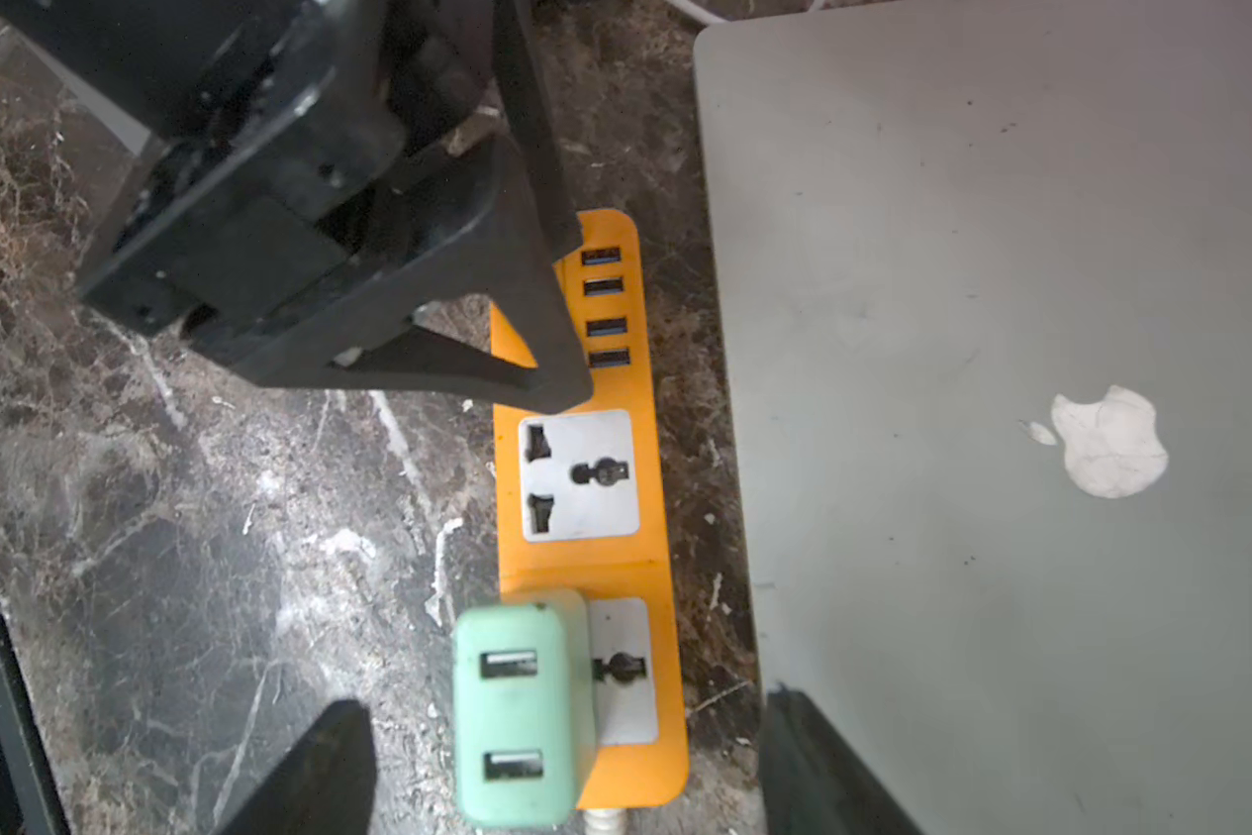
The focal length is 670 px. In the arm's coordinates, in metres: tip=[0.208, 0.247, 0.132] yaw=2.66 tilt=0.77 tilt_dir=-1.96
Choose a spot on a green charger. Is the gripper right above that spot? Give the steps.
Green charger: pixel (525, 672)
Going straight down, the gripper lands at: (591, 672)
Error right in the picture ≈ -0.013 m
Error up in the picture ≈ 0.002 m
Picture right, in the arm's axes = (cos(yaw), sin(yaw)) = (cos(2.66), sin(2.66)) = (-0.886, 0.463)
Picture up, in the arm's axes = (-sin(yaw), cos(yaw)) = (-0.463, -0.886)
Move = error right * picture right + error up * picture up = -0.013 * (-0.886, 0.463) + 0.002 * (-0.463, -0.886) = (0.011, -0.008) m
New position = tip + move = (0.208, 0.247) + (0.011, -0.008) = (0.219, 0.239) m
Distance to move = sqrt(0.011^2 + (-0.008)^2) = 0.014 m
Lined up (within 0.02 m)? 0.014 < 0.02, so yes
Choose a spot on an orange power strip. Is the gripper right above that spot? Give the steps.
Orange power strip: pixel (611, 569)
Going straight down, the gripper lands at: (591, 672)
Error right in the picture ≈ 0.004 m
Error up in the picture ≈ 0.021 m
Picture right, in the arm's axes = (cos(yaw), sin(yaw)) = (cos(2.66), sin(2.66)) = (-0.886, 0.463)
Picture up, in the arm's axes = (-sin(yaw), cos(yaw)) = (-0.463, -0.886)
Move = error right * picture right + error up * picture up = 0.004 * (-0.886, 0.463) + 0.021 * (-0.463, -0.886) = (-0.013, -0.017) m
New position = tip + move = (0.208, 0.247) + (-0.013, -0.017) = (0.195, 0.230) m
Distance to move = sqrt((-0.013)^2 + (-0.017)^2) = 0.021 m
Lined up (within 0.02 m)? 0.021 >= 0.02, so no
